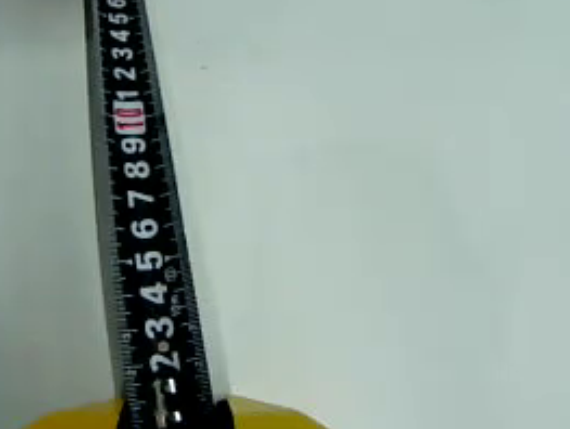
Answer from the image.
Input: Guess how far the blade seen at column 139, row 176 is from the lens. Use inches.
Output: 5.2
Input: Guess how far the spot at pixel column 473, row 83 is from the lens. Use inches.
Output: 7.9
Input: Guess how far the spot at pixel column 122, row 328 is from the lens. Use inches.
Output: 4.4
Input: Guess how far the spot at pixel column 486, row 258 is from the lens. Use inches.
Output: 6.6
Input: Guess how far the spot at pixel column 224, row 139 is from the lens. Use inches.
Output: 6.3
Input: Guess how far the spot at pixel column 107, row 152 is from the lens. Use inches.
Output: 5.1
